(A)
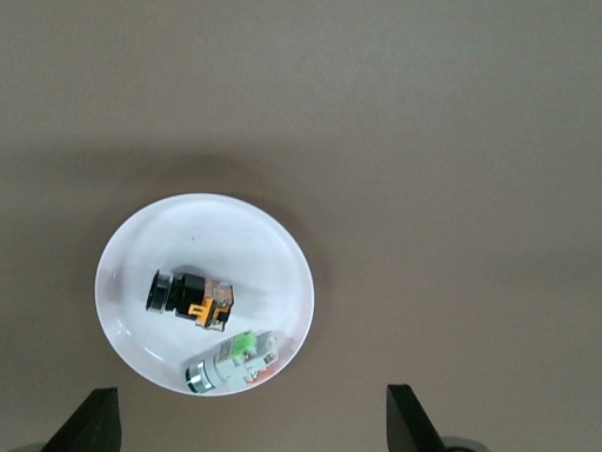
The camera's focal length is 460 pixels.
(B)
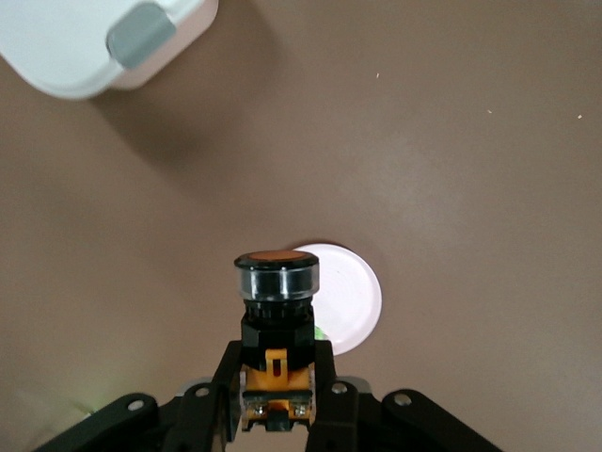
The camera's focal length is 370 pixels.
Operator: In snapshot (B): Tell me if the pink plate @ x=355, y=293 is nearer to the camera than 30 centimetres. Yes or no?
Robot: No.
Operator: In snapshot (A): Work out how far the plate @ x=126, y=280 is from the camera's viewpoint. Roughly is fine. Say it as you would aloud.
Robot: Thirty-nine centimetres.
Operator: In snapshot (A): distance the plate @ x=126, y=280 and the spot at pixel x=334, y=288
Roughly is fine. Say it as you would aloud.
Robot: Eighteen centimetres.
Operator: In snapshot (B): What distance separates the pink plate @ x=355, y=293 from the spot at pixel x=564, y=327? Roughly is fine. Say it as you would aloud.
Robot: Thirty-five centimetres.
